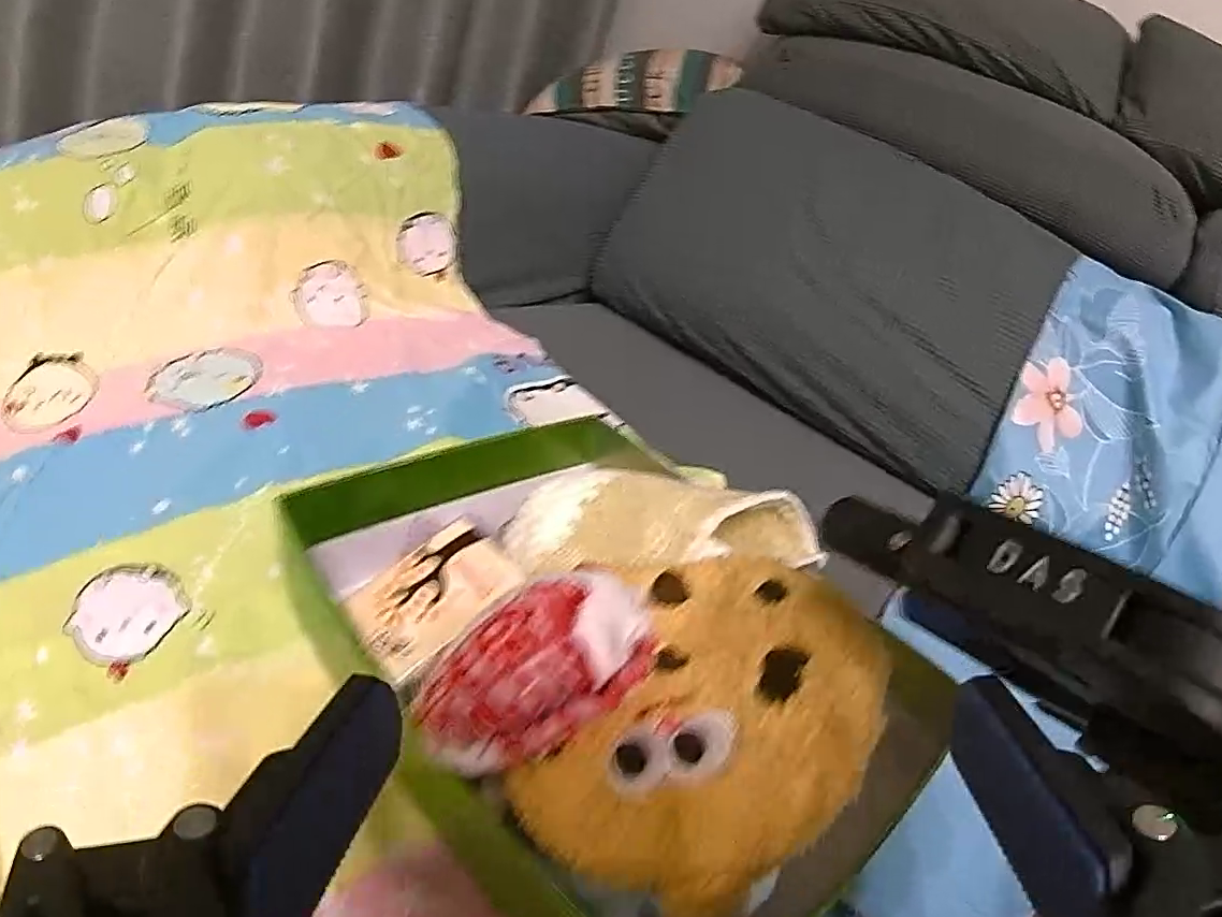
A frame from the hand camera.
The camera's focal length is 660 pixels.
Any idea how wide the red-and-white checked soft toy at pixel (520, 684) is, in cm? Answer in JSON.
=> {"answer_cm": 3.9}
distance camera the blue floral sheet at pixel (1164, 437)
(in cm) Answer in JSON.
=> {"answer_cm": 52.8}
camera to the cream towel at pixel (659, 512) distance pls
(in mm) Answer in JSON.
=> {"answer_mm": 267}
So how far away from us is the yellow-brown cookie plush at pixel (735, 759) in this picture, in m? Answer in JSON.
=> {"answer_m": 0.162}
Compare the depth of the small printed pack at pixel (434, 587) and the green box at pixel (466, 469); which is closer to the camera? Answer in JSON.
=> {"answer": "small printed pack"}
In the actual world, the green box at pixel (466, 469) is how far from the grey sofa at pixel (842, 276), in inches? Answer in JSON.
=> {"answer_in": 19.5}
